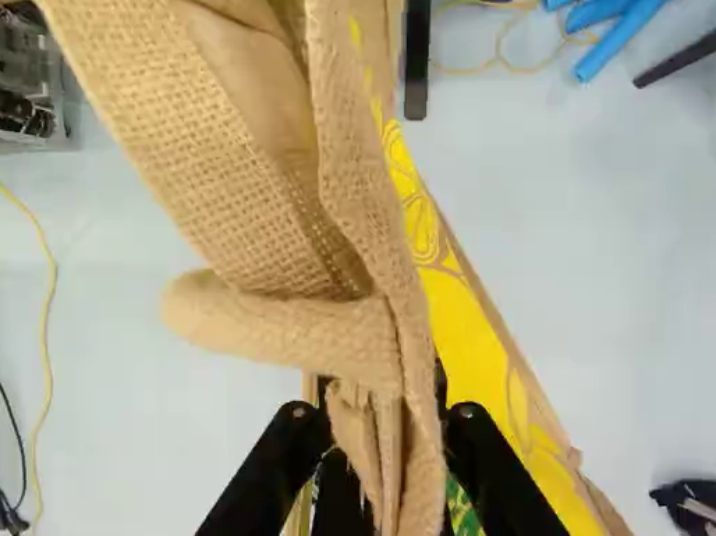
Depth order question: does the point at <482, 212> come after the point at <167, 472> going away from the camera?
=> no
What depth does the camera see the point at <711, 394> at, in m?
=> about 0.968 metres
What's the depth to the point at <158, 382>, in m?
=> about 1.292 metres
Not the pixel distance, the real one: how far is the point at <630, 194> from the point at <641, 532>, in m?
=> about 1.178 metres
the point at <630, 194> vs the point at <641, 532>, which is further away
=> the point at <641, 532>
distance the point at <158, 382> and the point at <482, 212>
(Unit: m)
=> about 1.312 metres
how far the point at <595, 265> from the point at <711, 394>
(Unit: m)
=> about 0.581 metres
